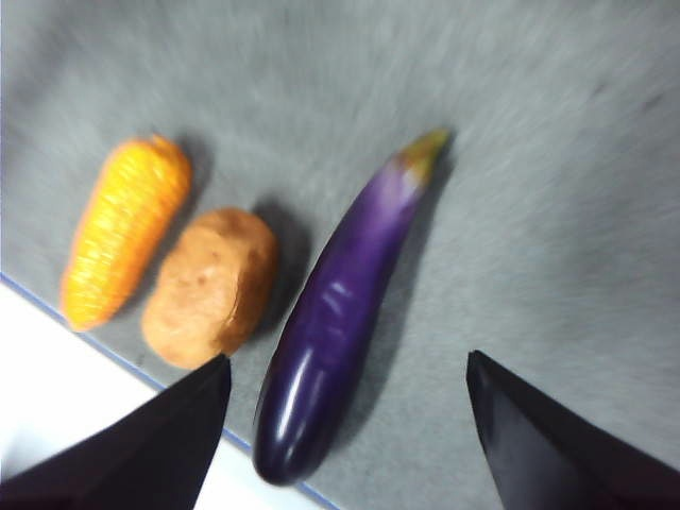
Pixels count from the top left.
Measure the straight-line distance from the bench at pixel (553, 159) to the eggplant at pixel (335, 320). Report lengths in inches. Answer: about 5in
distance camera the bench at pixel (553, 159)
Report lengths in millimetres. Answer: about 241mm
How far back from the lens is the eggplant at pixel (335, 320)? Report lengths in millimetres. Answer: about 229mm
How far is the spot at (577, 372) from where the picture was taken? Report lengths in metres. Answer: about 0.23m
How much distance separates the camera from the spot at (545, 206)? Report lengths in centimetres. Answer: about 24cm
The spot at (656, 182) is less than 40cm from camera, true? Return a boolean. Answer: true
